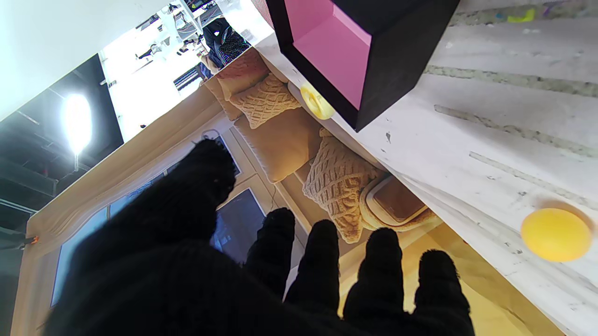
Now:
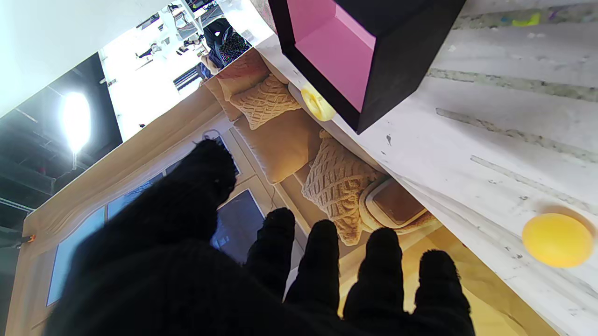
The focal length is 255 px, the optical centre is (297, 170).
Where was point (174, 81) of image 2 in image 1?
[175, 81]
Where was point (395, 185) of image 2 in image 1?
[395, 183]
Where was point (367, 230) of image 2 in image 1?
[368, 227]
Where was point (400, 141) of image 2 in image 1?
[399, 139]
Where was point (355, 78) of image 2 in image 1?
[353, 76]
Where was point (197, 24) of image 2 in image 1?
[197, 24]
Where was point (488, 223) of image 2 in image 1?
[488, 219]
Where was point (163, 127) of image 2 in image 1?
[163, 127]
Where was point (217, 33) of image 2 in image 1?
[216, 33]
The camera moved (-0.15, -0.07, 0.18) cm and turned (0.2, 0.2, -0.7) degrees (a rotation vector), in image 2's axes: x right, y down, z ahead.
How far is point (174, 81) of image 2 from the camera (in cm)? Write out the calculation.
Same point in image 1: (175, 81)
Lens distortion: small
Corrected for the turn = (175, 81) rotated by (-0.2, -0.2, 0.7) degrees = (175, 80)
Disparity in x = 175 − 174 = 1 px, too small to triangulate
Estimated depth ≈ 396.7 cm
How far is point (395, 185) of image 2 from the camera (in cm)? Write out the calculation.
Same point in image 1: (395, 183)
Lens distortion: small
Corrected for the turn = (395, 183) rotated by (-0.2, -0.2, 0.7) degrees = (394, 185)
Disparity in x = 394 − 395 = -1 px, too small to triangulate
Estimated depth ≈ 56.5 cm
